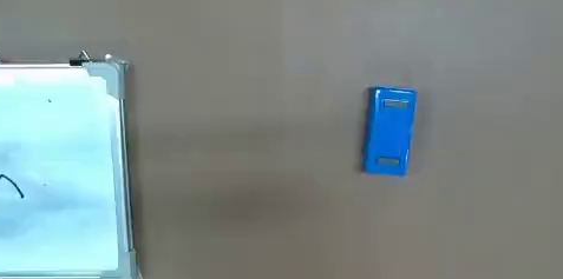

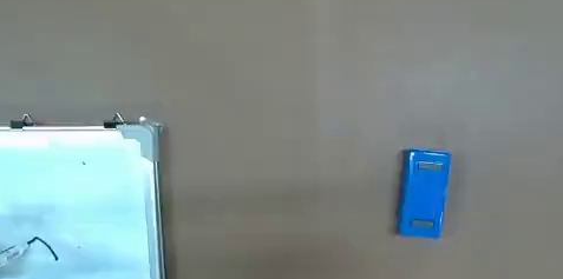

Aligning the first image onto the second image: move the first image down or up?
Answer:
Down
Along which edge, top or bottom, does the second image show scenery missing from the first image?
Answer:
Top
